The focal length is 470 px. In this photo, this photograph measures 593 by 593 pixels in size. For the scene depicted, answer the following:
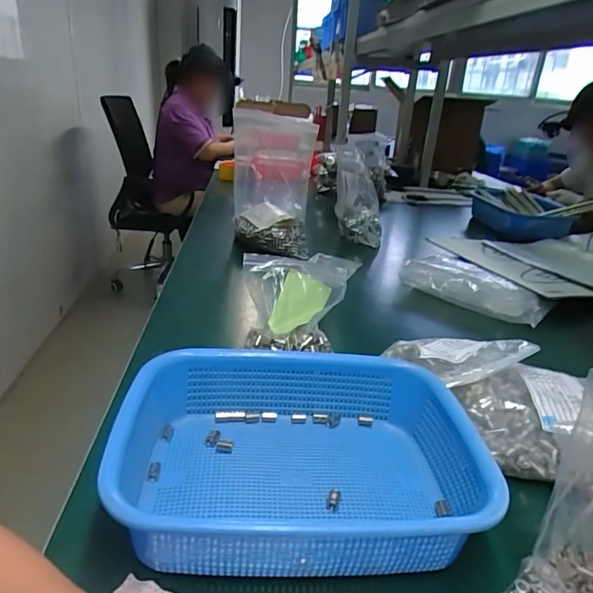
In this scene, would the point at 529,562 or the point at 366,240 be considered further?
the point at 366,240

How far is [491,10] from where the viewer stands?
0.635m

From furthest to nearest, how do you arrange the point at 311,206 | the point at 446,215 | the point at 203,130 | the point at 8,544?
1. the point at 203,130
2. the point at 311,206
3. the point at 446,215
4. the point at 8,544

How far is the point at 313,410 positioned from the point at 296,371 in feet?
0.161

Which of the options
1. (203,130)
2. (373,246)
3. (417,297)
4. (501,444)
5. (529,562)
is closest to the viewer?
(529,562)

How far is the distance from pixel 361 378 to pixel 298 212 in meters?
0.592

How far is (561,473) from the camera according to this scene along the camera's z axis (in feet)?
1.378

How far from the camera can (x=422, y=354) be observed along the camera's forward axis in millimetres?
513

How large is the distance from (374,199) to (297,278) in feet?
1.959

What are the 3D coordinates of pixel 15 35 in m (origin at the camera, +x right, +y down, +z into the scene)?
(-1.395, -1.296, 2.317)

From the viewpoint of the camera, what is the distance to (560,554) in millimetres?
359

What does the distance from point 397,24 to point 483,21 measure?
46.6 cm

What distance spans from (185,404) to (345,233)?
2.424 feet

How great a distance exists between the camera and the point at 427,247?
40.38 inches

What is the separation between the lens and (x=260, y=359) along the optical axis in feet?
1.536

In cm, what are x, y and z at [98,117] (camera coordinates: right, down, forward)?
(-98.7, -89.2, 232.8)

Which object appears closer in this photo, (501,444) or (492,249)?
(501,444)

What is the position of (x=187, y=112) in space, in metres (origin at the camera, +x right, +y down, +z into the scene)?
(-0.537, -0.906, 2.306)

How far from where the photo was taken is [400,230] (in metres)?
1.376

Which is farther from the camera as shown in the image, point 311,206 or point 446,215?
point 311,206

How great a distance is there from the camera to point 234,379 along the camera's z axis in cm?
47.2

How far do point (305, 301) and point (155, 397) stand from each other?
10.10 inches

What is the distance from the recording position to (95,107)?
2.319 m
